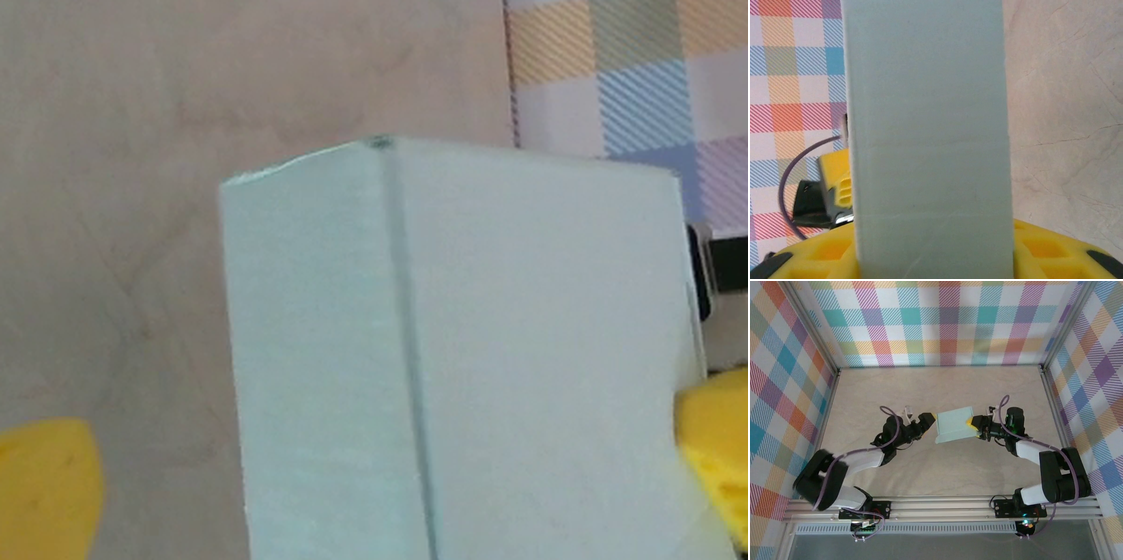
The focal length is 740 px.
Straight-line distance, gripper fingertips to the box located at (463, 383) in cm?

3.2

